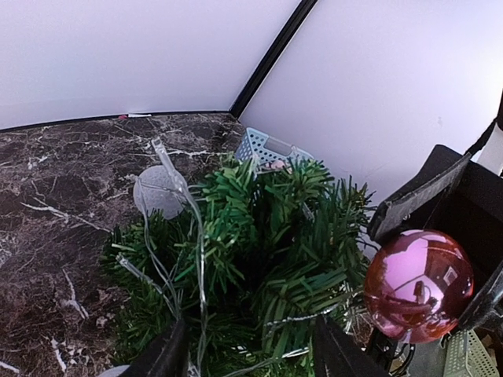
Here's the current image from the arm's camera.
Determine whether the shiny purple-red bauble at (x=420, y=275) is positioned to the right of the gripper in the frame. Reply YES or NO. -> YES
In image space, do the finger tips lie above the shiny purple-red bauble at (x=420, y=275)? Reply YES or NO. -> NO
